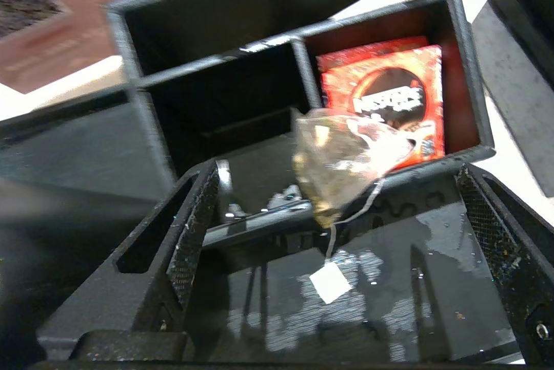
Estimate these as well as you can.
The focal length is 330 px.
the white tag at (330, 281) grip opening: 0.8 in.
the divided box at (473, 92) observed depth: 6.5 in.
camera depth of the white tag at (330, 281): 8.5 in.
